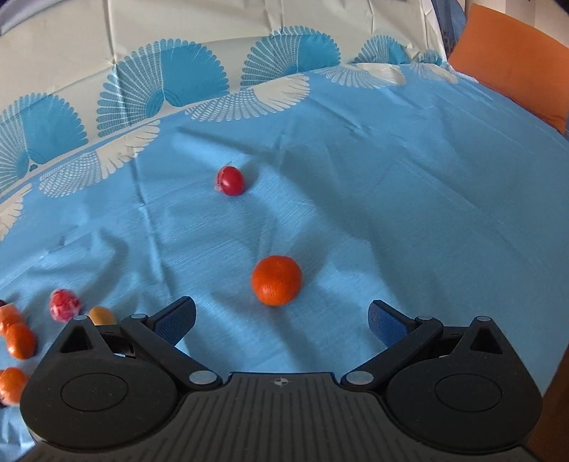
- Suppose the small pale yellow ball seen at x=101, y=316 was accidentally set down in the bright bare orange seen at x=277, y=276's spot. To return it, should it go left or right in this view?
- Left.
- Starting at the bright bare orange seen at x=277, y=276 in the picture, which horizontal direction leads away from the small pale yellow ball seen at x=101, y=316, right or left?
- Right.
- Using screen coordinates where y increases downward, is the dy needed to move a cursor from the red fruit seen at x=230, y=180 to the bright bare orange seen at x=277, y=276 negative or positive?
- Positive.
